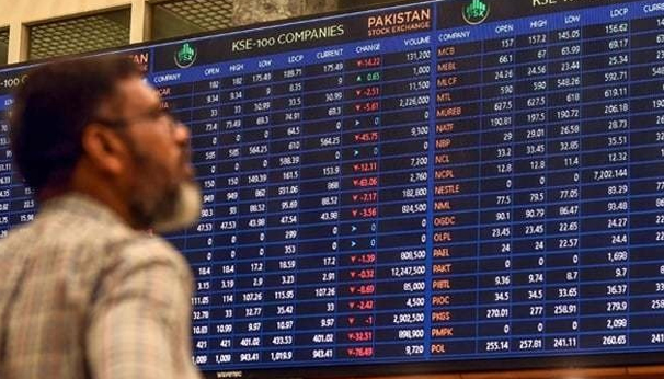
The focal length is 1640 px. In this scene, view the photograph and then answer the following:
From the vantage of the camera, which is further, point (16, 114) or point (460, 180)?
point (460, 180)

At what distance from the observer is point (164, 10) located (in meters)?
10.6

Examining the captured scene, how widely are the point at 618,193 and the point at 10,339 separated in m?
5.95

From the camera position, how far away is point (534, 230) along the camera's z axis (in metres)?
7.81

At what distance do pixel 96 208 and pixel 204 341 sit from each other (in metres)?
6.48

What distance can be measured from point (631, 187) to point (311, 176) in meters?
1.71

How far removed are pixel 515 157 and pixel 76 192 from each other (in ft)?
19.8

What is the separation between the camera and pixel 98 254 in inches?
77.3

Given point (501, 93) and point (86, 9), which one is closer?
point (501, 93)

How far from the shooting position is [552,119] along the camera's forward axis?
792 cm

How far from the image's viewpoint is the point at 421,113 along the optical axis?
326 inches

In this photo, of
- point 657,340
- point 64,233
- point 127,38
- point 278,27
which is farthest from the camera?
point 127,38

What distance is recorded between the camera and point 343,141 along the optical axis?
8.44 meters

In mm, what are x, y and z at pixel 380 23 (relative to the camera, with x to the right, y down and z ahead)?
(254, -865, 8569)

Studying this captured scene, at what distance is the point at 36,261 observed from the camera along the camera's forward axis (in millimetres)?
2008

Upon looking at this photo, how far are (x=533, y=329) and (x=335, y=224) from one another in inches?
48.2

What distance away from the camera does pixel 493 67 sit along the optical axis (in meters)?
8.18

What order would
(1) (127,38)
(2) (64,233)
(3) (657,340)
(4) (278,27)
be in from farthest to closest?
(1) (127,38)
(4) (278,27)
(3) (657,340)
(2) (64,233)

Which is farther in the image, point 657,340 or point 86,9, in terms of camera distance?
point 86,9

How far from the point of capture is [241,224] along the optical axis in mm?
8604

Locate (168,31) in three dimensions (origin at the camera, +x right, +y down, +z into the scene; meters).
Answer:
(-1.05, -1.02, 10.54)

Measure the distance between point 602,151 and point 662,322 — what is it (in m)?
0.87

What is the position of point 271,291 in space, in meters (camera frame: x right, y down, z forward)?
(-0.31, 0.52, 8.39)
